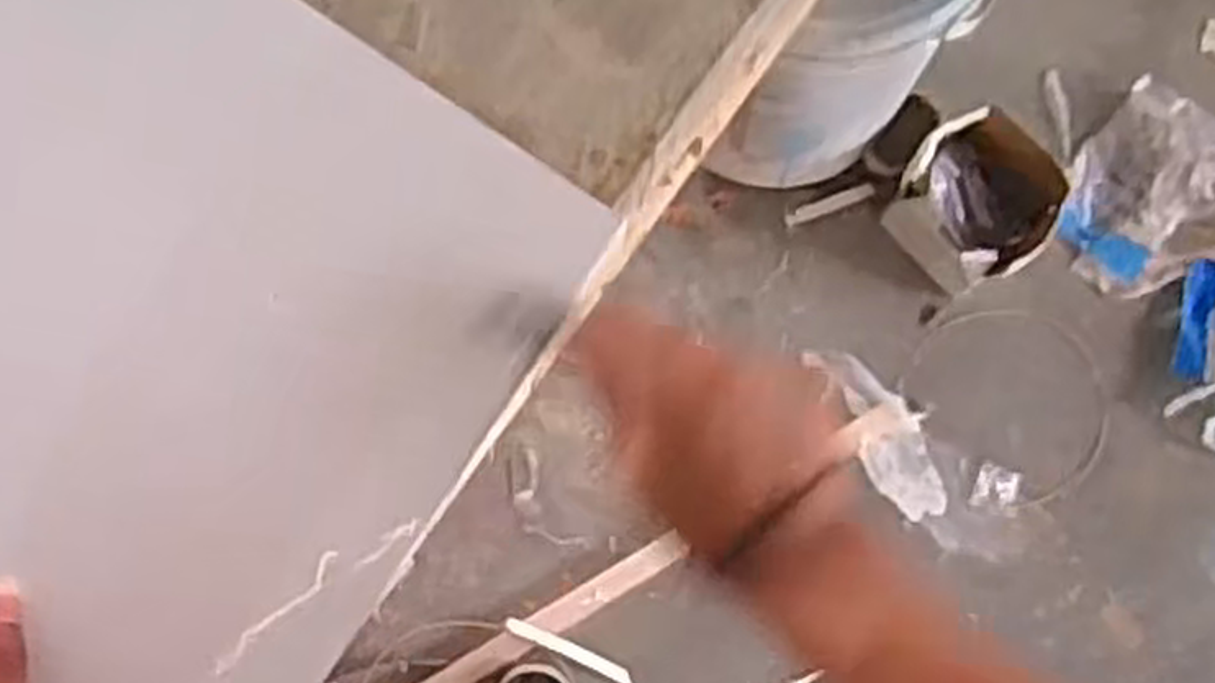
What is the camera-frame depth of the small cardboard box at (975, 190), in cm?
129.5
